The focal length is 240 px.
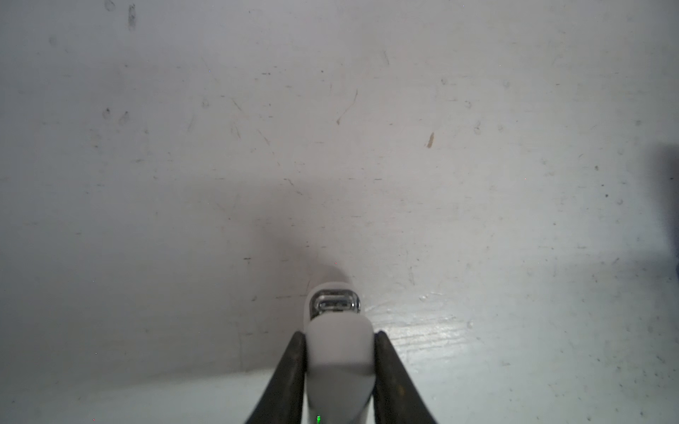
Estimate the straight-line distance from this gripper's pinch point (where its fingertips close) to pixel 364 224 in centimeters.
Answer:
5.3

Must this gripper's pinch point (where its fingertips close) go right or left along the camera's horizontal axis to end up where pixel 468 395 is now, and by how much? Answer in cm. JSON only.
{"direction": "right", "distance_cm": 7.1}

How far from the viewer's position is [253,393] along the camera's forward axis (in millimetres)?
116

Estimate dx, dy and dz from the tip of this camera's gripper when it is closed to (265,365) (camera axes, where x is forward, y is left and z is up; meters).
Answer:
(0.023, 0.035, -0.022)

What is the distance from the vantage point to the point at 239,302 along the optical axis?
11.6 cm

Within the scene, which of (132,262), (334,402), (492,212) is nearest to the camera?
(334,402)

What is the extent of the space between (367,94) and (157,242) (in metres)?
0.123

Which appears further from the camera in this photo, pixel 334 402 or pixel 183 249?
pixel 183 249

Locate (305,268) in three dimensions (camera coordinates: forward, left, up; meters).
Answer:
(0.120, 0.016, -0.029)

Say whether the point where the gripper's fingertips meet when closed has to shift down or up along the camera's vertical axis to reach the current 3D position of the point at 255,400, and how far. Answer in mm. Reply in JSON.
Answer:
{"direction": "down", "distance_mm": 37}

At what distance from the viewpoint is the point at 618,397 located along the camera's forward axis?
0.455ft

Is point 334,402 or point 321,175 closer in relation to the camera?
point 334,402

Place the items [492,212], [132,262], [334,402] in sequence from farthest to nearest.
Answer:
[492,212] > [132,262] > [334,402]

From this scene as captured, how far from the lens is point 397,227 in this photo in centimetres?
12.5

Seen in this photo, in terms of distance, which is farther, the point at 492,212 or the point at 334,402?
the point at 492,212

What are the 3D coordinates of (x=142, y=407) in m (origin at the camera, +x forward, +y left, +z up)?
(0.110, 0.090, -0.087)

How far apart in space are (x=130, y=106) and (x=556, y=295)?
24.0 centimetres

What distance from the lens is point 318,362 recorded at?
0.076 meters

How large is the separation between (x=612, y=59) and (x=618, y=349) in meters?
0.162

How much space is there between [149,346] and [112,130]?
0.095m

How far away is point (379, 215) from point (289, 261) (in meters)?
0.051

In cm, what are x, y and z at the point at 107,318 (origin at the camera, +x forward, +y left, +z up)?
(10.9, 10.5, -4.8)

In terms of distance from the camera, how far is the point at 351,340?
0.258ft

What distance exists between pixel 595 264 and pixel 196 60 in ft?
0.789

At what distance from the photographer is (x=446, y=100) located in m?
0.130

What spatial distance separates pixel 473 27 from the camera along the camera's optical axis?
0.437 feet

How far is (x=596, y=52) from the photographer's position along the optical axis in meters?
0.143
